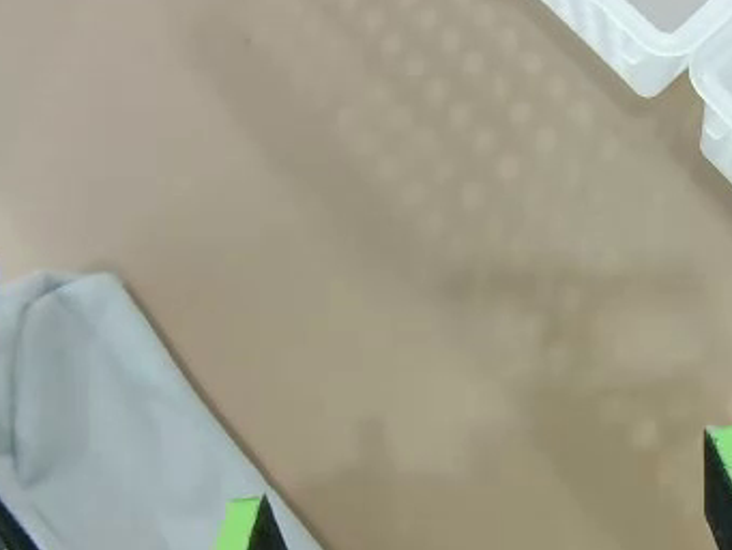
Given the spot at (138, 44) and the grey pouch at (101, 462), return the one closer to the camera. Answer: the grey pouch at (101, 462)
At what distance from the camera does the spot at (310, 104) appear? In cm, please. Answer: approximately 26.6 cm
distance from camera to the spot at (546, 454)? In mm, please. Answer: approximately 235 mm
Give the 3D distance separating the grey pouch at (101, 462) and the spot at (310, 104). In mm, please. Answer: approximately 141 mm
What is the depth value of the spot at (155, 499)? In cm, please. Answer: approximately 25.0 cm
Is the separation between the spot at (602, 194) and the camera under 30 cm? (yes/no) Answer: yes
